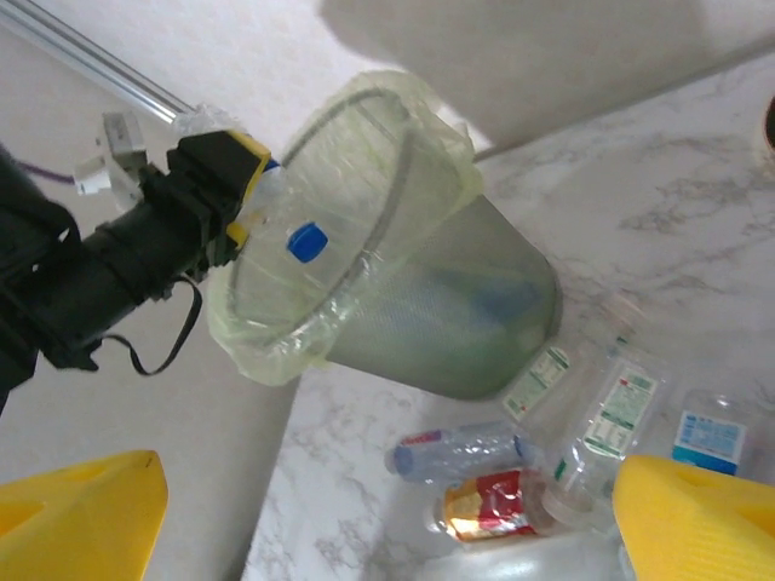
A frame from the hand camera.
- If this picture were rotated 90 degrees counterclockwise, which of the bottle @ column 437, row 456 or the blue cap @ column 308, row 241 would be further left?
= the blue cap
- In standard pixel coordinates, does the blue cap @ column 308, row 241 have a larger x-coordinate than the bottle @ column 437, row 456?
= no
